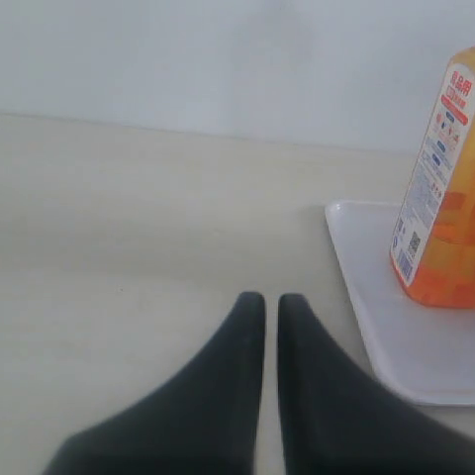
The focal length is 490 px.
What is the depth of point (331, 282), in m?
0.427
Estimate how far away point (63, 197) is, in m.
0.491
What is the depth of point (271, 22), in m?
0.595
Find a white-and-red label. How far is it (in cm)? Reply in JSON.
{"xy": [460, 96], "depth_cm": 34.9}
